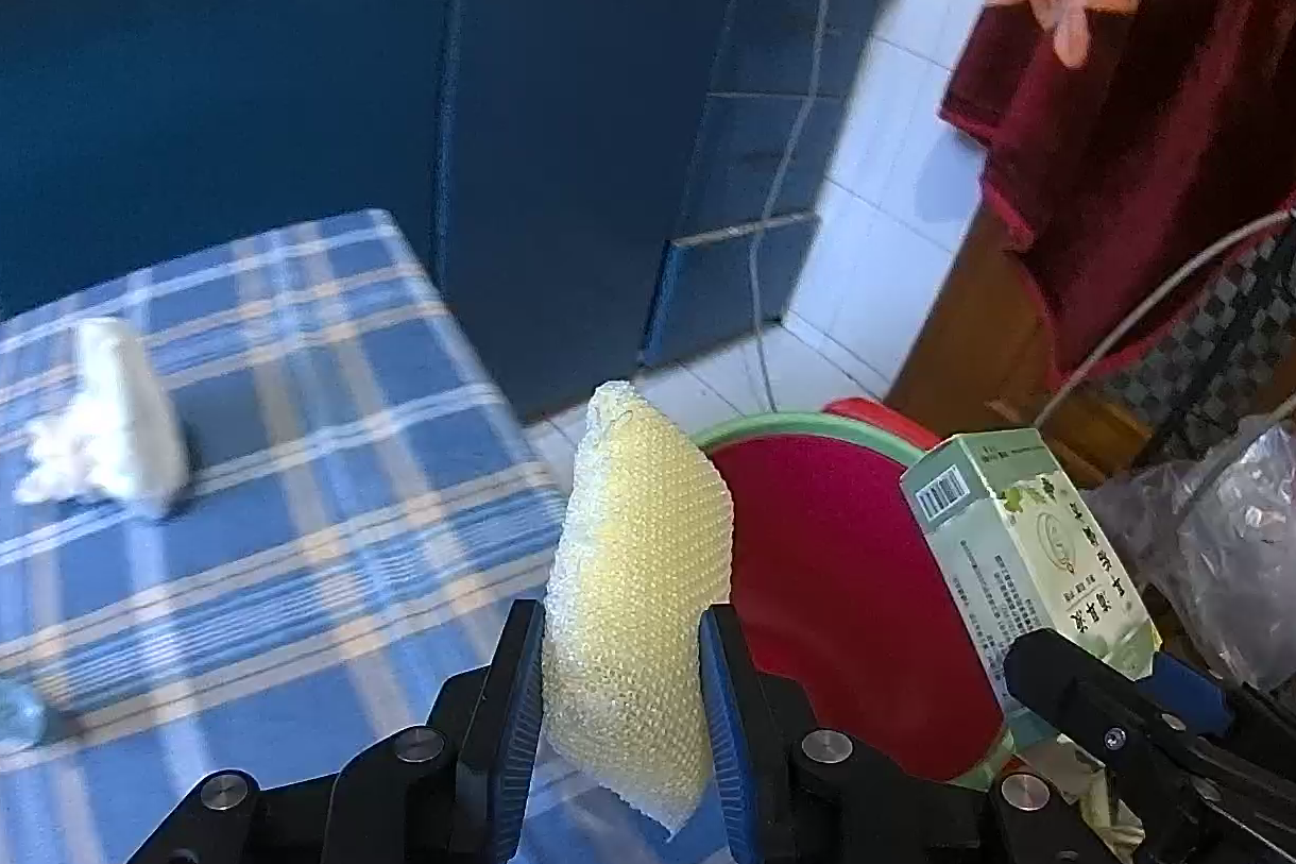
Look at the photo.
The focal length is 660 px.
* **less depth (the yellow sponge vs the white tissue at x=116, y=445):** The yellow sponge.
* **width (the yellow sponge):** 1 in.
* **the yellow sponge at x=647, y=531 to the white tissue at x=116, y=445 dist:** 7 in.
